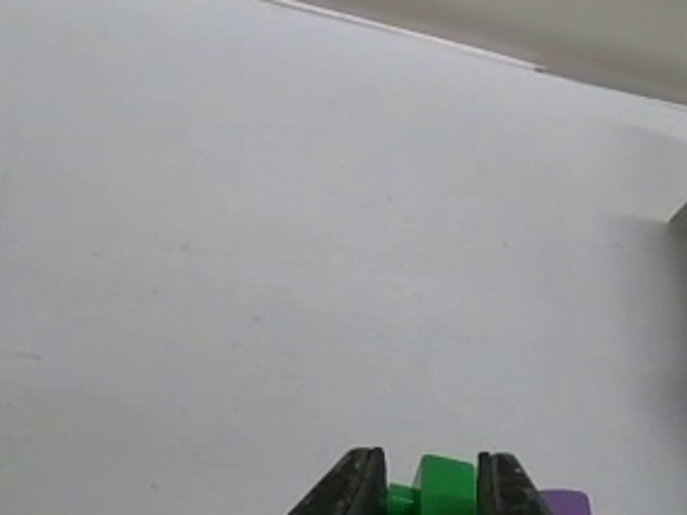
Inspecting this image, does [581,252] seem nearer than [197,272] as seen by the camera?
No

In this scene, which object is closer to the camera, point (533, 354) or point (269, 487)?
point (269, 487)

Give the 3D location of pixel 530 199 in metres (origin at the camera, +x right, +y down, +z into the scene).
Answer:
(0.121, -0.037, 0.608)

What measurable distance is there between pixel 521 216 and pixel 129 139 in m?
0.237

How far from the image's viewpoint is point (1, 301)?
45.6cm

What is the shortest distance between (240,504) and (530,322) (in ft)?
0.687

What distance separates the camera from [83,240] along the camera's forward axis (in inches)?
19.20

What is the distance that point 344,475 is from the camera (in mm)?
129

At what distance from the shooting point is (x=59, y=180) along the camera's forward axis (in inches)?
19.85

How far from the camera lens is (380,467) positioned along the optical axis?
0.134 m

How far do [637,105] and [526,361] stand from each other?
27.1 cm

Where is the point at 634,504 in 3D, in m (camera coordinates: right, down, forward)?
(0.161, 0.136, 0.498)

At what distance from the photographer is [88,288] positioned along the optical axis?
47.3cm

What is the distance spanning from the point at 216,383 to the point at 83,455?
71mm

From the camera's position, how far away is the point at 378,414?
0.481 m

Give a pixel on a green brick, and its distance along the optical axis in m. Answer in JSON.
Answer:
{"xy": [448, 506], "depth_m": 0.140}

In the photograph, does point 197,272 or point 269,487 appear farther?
point 197,272

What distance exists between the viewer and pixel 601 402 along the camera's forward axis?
531 mm
